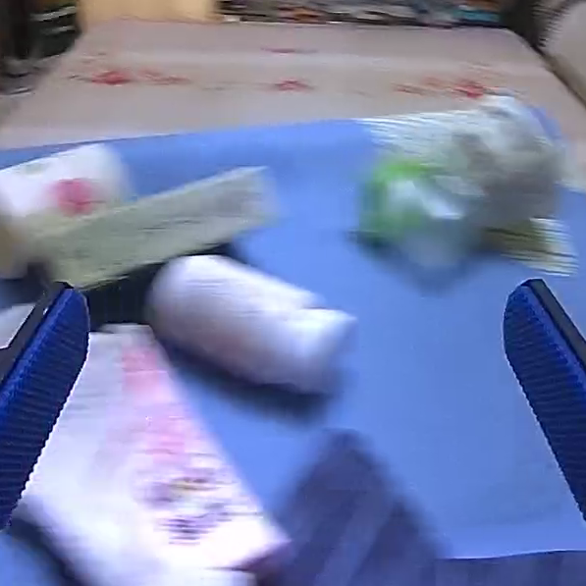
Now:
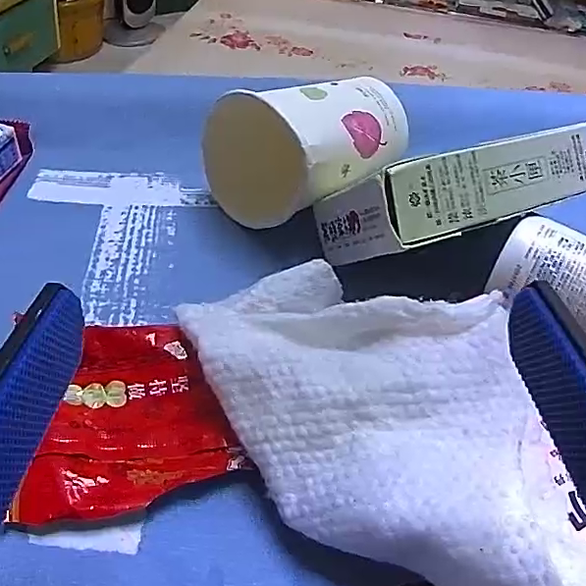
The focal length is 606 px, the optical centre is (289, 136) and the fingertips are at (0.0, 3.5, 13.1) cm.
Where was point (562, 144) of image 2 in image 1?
[223, 191]
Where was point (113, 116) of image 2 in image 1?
out of view
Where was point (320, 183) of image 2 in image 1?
[42, 241]
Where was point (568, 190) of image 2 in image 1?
[232, 229]
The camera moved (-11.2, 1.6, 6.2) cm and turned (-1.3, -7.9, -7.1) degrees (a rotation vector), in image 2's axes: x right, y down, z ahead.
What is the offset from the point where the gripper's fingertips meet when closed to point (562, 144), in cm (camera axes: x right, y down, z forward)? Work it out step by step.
Match in image 1: (223, 191)
Lens distortion: too large to triangulate
Estimated depth ≈ 24.3 cm
Right of the camera ≈ 11.8 cm
Down from the camera ≈ 0.4 cm
Offset = (right, down, depth) − fingertips = (11.8, 0.4, 24.3) − (0.0, 3.5, 13.1) = (11.8, -3.1, 11.2) cm
Between the fingers? no
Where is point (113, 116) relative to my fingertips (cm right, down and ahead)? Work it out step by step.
Match in image 1: out of view, so can't triangulate
Estimated depth ≈ 35.9 cm
Right of the camera ≈ -10.8 cm
Down from the camera ≈ -1.2 cm
Offset = (right, down, depth) − fingertips = (-10.8, -1.2, 35.9) − (0.0, 3.5, 13.1) = (-10.8, -4.7, 22.8) cm
Between the fingers? no
